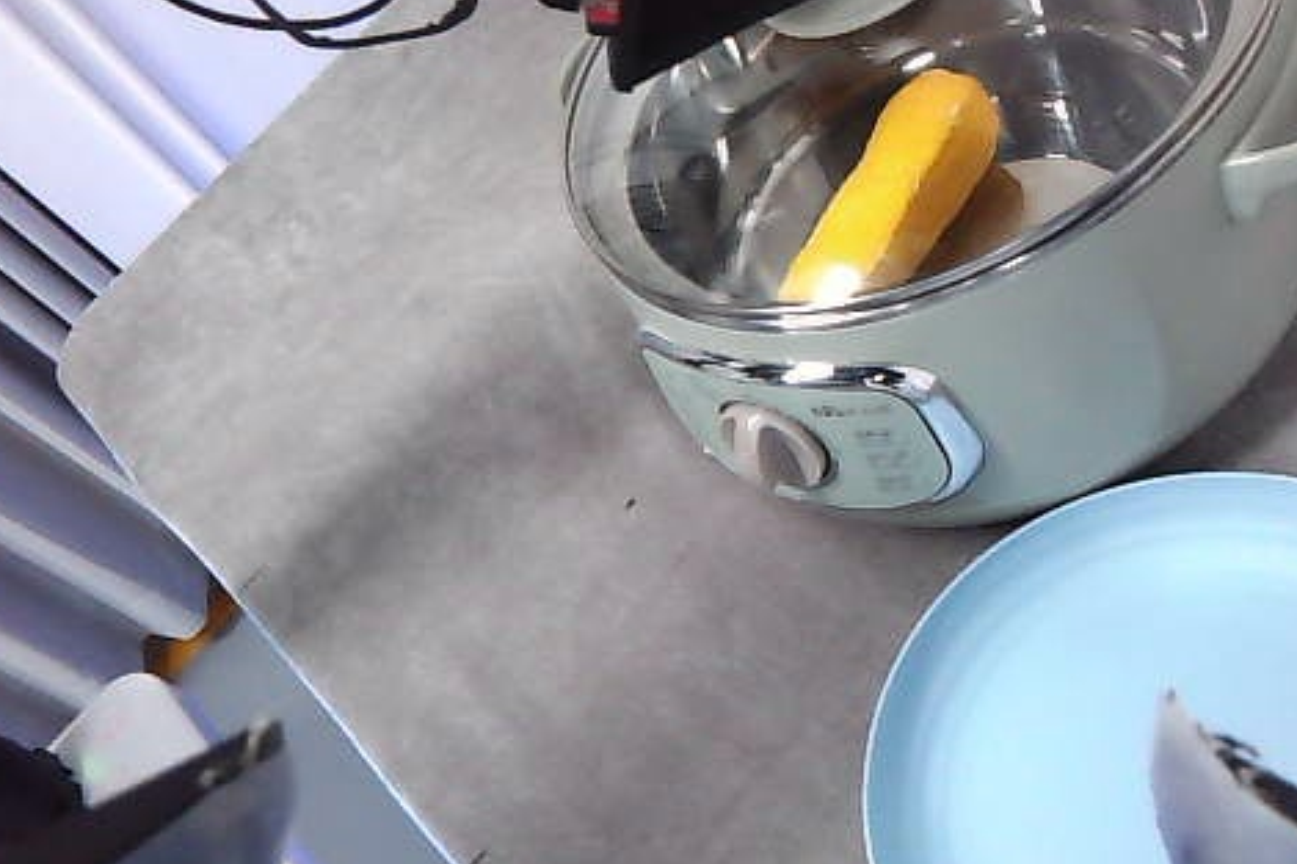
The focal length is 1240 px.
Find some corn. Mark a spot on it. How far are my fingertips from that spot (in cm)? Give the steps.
Where the fingertips would meet: at (733, 755), depth ~ 13.4 cm
Corn: at (903, 186), depth ~ 44.1 cm
Ahead = object depth - fingertip depth = 44.1 - 13.4 = 30.7 cm
Right of the fingertips ~ 6.0 cm
Down from the fingertips ~ -14.3 cm
Distance = sqrt(ahead**2 + right**2 + down**2) = sqrt(30.7**2 + 6.0**2 + (-14.3)**2) = 34.4 cm
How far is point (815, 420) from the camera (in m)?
0.382
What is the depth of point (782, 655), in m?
0.463
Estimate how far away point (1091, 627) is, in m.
0.411
